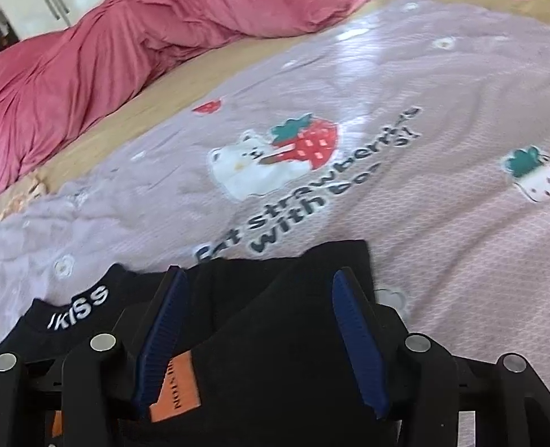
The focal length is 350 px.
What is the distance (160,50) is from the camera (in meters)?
0.987

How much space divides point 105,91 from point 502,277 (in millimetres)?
1112

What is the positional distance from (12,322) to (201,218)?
12.10 inches

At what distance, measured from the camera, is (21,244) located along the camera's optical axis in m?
0.489

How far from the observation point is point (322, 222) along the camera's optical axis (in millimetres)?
271

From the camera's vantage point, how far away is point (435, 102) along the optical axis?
316mm

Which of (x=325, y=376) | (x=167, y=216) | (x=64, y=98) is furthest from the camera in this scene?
(x=64, y=98)

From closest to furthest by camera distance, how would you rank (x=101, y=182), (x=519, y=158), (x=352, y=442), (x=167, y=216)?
(x=352, y=442) < (x=519, y=158) < (x=167, y=216) < (x=101, y=182)

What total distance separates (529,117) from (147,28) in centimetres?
104.6

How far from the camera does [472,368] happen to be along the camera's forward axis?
0.074m

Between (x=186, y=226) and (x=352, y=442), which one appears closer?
(x=352, y=442)

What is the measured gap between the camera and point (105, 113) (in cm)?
97.1

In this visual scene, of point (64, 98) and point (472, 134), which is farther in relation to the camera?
point (64, 98)

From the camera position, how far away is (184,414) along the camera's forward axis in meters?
0.191

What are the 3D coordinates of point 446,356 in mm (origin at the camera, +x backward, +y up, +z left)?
(-73, -33, -42)

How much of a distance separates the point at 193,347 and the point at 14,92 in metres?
1.153

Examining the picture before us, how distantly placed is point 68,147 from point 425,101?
0.983 meters

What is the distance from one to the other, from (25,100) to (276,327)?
111.2cm

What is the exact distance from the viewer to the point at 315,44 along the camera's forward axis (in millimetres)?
579

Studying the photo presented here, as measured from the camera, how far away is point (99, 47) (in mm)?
875

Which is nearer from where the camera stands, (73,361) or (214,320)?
(73,361)

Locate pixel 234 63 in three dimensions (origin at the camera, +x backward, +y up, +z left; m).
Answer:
(-0.762, 0.380, 0.096)

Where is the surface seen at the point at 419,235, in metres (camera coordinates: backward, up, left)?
(-0.220, -0.009, -0.098)
